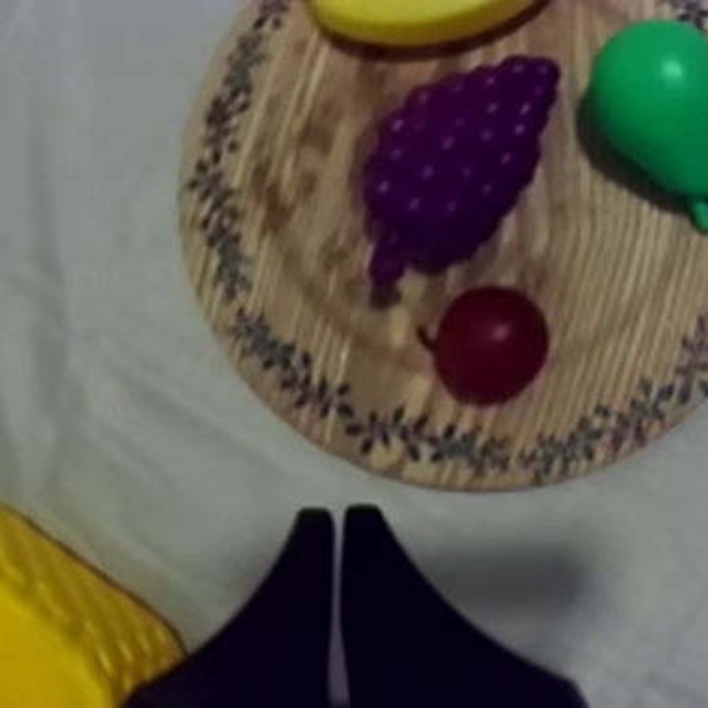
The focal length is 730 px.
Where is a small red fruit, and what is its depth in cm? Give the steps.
Pixel: (492, 343)
Opposite edges: (446, 387), (532, 301)
Size in the image = √((532 − 446)² + (387 − 301)²) = 122 px
Actual size ≈ 5.6 cm
Distance from the camera = focal length × actual size ÷ size in the image = 730 × 5.6 ÷ 122 = 33.5 cm
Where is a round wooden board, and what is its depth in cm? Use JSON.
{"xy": [289, 206], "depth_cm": 39.3}
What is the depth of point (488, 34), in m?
0.37
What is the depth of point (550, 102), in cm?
33.4
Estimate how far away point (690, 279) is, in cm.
32.4
